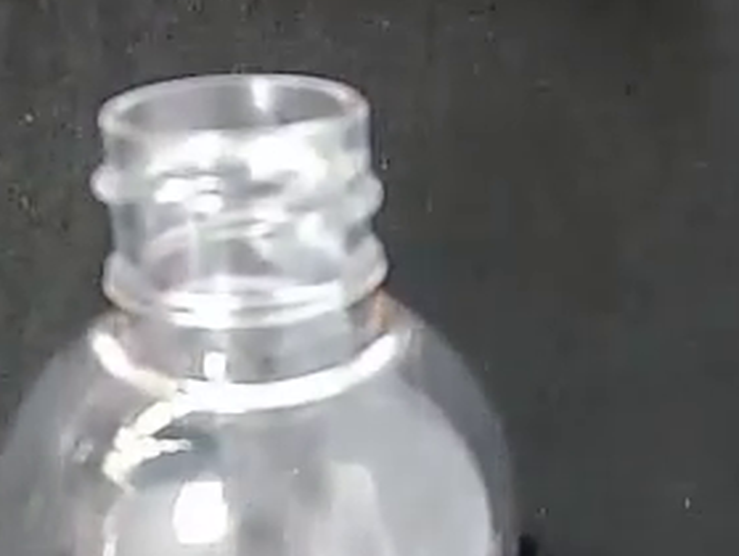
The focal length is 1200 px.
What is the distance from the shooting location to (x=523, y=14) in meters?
0.188

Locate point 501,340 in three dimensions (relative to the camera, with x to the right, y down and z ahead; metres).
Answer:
(0.021, 0.010, 0.194)

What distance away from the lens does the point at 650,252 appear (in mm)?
196

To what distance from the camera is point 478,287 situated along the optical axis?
19.2 centimetres

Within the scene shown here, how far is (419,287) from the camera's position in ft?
0.625

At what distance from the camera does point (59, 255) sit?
0.180m

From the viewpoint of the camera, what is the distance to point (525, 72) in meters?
0.189

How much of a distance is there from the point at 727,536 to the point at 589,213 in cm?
6.2

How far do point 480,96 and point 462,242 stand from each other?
0.88 inches

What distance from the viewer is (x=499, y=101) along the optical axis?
0.189 metres

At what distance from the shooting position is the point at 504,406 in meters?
0.195

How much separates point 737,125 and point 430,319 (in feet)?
0.189

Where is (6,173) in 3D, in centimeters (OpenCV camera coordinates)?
(-5.3, -1.5, 17.8)

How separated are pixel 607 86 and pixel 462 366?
0.049 meters

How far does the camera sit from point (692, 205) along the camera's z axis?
19.6 centimetres

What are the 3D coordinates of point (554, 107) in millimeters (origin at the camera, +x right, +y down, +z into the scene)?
(29, -26, 190)

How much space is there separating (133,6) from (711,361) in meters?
0.107
